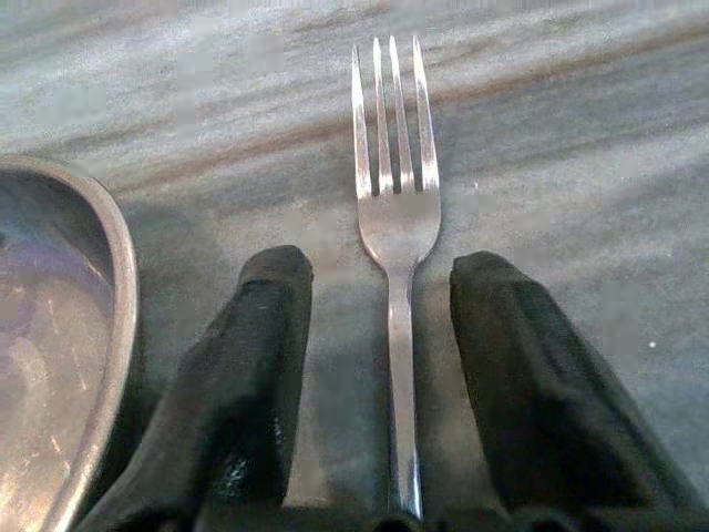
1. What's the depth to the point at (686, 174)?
~0.107 m.
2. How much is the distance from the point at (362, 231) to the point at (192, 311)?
~0.048 m.
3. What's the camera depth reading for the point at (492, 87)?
~0.139 m.
